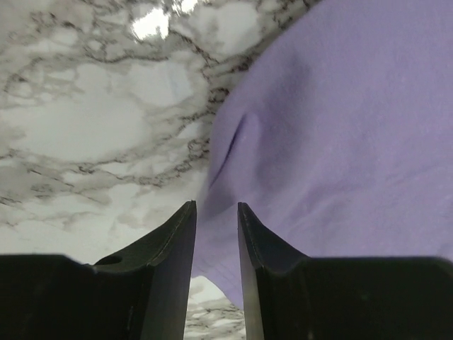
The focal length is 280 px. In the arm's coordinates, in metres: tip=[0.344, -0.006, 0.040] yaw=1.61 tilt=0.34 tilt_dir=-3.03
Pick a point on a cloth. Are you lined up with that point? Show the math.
Cloth: pixel (333, 138)
Going straight down, the gripper lands at: (218, 191)
Offset right in the picture ≈ 0.063 m
Offset up in the picture ≈ 0.032 m
Picture right, in the arm's axes = (cos(yaw), sin(yaw)) = (cos(1.61), sin(1.61)) = (-0.039, 0.999)
Picture up, in the arm's axes = (-sin(yaw), cos(yaw)) = (-0.999, -0.039)
Move = offset right × picture right + offset up × picture up = 0.063 × (-0.039, 0.999) + 0.032 × (-0.999, -0.039) = (-0.034, 0.062) m
New position = tip + move = (0.344, -0.006) + (-0.034, 0.062) = (0.310, 0.056) m
Length of the move = √((-0.034)² + 0.062²) = 0.071 m
Lined up (within 0.02 m)? 0.071 ≥ 0.02, so no
